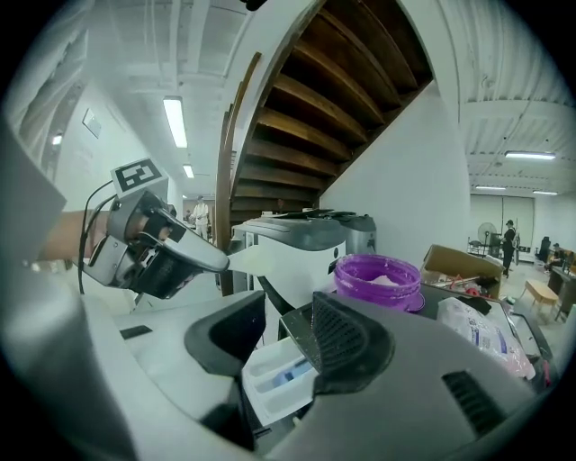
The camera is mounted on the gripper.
The surface at 291,153 and the surface at 303,108: which is further from the camera?
the surface at 291,153

What's the z-distance of the surface at 274,175 from the camera, in inches? Round it.
57 in

Check whether the distance from the camera to the surface at 356,172 exceeds 30 in.
yes

Give the depth of the surface at 331,227 relative to the camera. Give it in inches. Round it.
25 in

